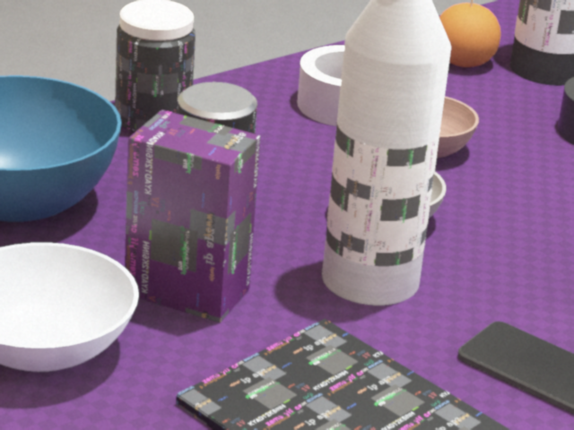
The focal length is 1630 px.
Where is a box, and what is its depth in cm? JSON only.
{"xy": [191, 213], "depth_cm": 135.3}
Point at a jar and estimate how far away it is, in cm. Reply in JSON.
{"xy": [152, 60], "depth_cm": 163.5}
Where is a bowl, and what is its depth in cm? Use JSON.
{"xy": [60, 305], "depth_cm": 138.1}
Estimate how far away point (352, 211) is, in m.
1.398
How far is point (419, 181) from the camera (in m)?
1.385
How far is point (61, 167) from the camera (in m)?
1.441
